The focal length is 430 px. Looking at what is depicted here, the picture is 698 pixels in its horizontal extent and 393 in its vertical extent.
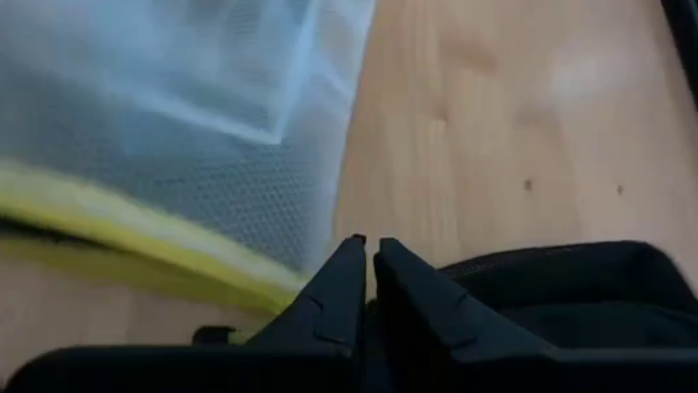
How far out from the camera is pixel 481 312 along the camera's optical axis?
0.070m

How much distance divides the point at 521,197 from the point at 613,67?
14.9 cm

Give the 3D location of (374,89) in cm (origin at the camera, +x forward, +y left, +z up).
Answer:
(27.2, -1.6, 6.7)

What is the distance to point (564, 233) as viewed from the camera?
0.278 meters

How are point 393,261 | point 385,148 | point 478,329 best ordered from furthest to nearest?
1. point 385,148
2. point 393,261
3. point 478,329

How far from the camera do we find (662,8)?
1.227 feet

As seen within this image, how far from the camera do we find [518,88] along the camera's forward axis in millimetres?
305

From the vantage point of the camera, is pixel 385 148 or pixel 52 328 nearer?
pixel 52 328

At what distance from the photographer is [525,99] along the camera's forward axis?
304 mm

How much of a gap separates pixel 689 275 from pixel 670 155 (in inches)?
3.44

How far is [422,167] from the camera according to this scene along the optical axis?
26.5 cm

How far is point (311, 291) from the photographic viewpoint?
7.6 centimetres

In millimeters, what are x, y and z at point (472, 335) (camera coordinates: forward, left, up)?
(63, -17, -20)

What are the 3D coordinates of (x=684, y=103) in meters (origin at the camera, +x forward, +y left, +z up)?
(0.345, -0.259, 0.073)

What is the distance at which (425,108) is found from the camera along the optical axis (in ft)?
0.914

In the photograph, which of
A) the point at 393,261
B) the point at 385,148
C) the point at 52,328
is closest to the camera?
the point at 393,261

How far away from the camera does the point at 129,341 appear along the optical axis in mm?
195

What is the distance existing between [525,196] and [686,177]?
13.9 centimetres

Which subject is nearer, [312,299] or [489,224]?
[312,299]

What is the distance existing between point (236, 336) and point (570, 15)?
1.105ft

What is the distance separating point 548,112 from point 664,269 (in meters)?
0.121

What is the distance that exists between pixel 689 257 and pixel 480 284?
179 mm
